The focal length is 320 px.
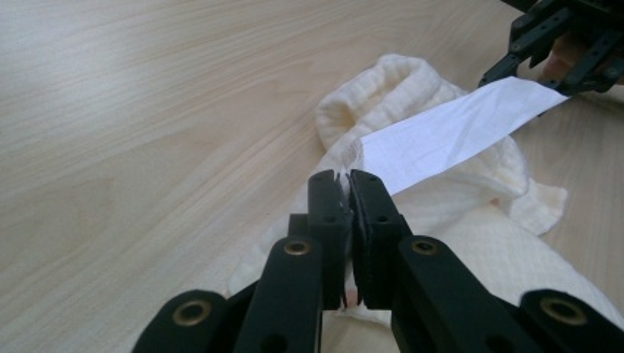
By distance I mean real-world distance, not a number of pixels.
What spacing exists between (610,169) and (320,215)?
304 mm

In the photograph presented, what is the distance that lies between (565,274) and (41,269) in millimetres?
243

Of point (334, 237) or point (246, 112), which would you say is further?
point (246, 112)

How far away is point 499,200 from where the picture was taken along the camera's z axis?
7.52 inches

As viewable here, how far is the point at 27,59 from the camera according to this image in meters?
0.182

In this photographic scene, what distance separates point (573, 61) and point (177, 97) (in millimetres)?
314

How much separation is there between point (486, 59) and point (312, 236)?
0.345m

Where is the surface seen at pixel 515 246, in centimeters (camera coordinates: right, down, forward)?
(11.2, 3.8, 17.5)

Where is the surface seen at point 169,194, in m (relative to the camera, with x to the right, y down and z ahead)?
(-0.068, 0.009, 0.153)

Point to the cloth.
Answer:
(411, 81)

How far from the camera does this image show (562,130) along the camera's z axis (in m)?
0.284

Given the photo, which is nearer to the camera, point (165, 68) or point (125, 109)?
point (125, 109)

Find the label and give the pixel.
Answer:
(455, 128)

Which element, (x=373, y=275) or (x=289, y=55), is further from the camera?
(x=289, y=55)

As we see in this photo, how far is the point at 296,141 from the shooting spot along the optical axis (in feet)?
0.638

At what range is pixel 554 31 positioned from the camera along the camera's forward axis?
25.0 centimetres

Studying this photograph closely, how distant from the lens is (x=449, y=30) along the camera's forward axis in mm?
358

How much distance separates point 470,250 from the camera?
0.568ft

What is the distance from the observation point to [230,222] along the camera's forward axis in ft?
0.498
